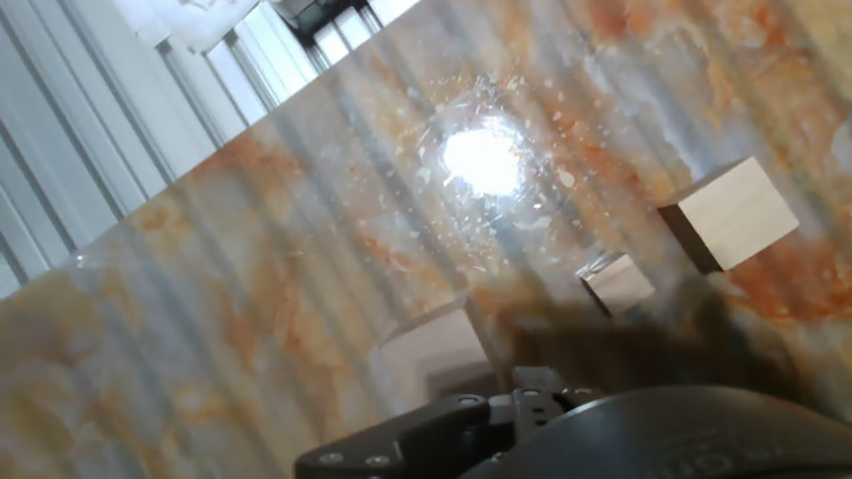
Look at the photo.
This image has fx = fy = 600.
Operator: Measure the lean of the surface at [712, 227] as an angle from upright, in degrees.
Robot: 89
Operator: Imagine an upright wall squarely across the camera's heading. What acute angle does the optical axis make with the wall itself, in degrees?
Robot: 6
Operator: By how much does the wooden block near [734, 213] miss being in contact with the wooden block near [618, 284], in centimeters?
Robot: 3
